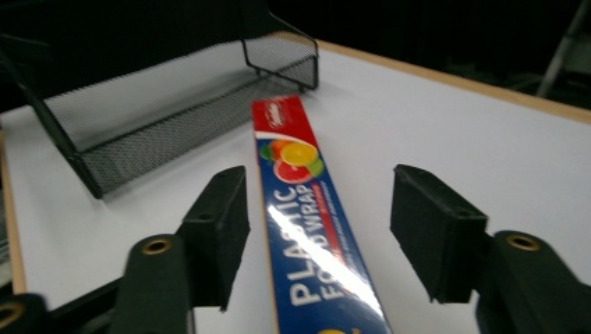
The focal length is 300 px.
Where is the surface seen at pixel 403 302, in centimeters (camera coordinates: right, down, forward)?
(7.3, 9.1, 20.2)

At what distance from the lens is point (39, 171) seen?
1.145 ft

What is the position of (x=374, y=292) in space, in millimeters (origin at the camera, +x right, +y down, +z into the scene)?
(40, 64, 153)

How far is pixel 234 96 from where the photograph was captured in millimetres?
339

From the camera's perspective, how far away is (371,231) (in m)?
0.247

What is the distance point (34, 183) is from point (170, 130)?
0.174 metres

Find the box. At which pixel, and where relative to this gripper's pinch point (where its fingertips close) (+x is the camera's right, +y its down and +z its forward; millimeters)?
[307,209], offset (-1, 21, 87)

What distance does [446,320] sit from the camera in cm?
19.2

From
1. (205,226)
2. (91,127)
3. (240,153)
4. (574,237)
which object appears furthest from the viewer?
(91,127)

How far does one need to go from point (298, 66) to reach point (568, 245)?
0.317 m

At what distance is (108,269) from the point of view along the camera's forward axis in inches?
9.47

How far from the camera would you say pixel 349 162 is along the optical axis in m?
0.316

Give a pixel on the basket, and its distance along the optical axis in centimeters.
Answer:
(173, 118), 30.1 centimeters

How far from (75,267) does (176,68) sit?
0.423m

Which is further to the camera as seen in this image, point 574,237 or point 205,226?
point 574,237

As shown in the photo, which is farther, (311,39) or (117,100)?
(117,100)

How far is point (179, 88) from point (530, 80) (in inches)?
77.26

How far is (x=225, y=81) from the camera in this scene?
509 mm

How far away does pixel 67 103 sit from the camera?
488mm
